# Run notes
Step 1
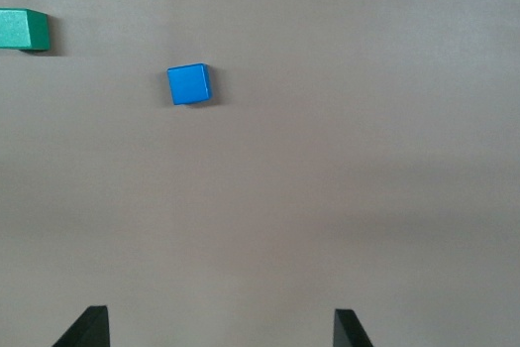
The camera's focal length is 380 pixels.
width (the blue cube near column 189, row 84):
5.5 cm
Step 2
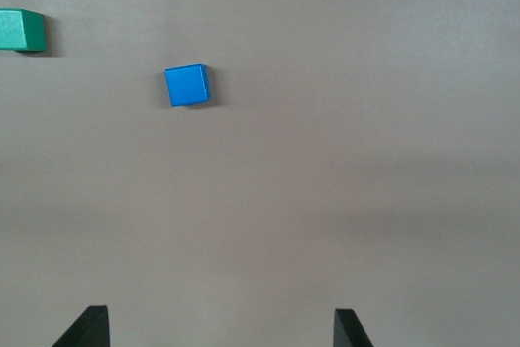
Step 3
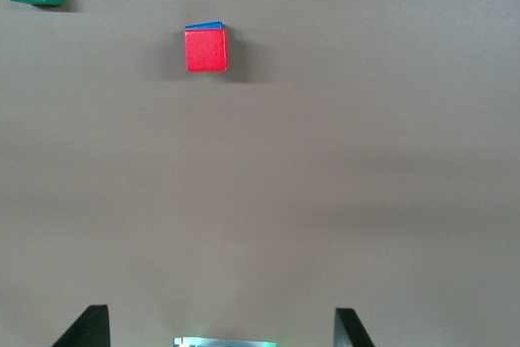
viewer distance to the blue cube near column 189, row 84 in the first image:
52.1 cm
